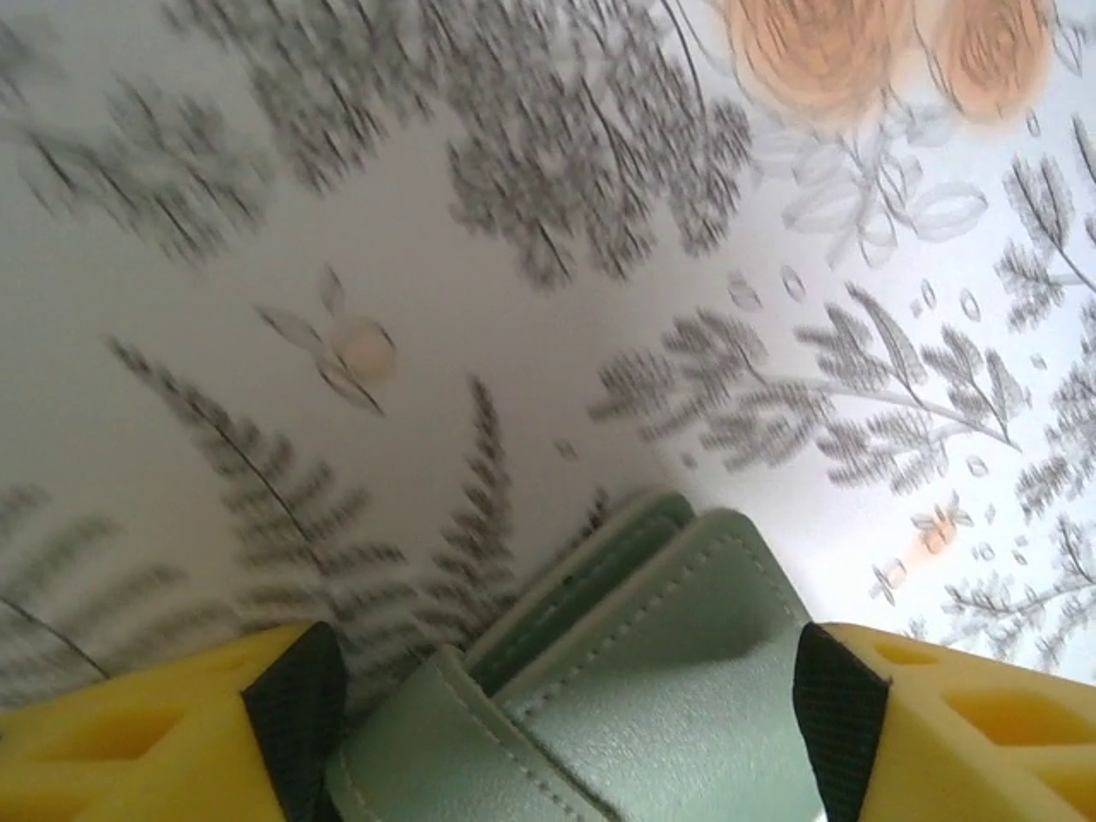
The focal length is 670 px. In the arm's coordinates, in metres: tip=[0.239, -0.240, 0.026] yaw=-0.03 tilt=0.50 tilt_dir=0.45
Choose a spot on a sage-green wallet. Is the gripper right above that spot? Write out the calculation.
Sage-green wallet: at (625, 697)
Going straight down, the gripper lands at: (566, 656)
Offset right in the picture ≈ 0.007 m
Offset up in the picture ≈ -0.006 m
Picture right, in the arm's axes = (cos(yaw), sin(yaw)) = (cos(-0.03), sin(-0.03)) = (1.000, -0.030)
Picture up, in the arm's axes = (-sin(yaw), cos(yaw)) = (0.030, 1.000)
Move = offset right × picture right + offset up × picture up = 0.007 × (1.000, -0.030) + (-0.006) × (0.030, 1.000) = (0.007, -0.006) m
Goal = tip + move = (0.239, -0.240) + (0.007, -0.006) = (0.246, -0.246) m
Length of the move = √(0.007² + (-0.006)²) = 0.009 m
Lined up (within 0.02 m)? 0.009 < 0.02, so yes
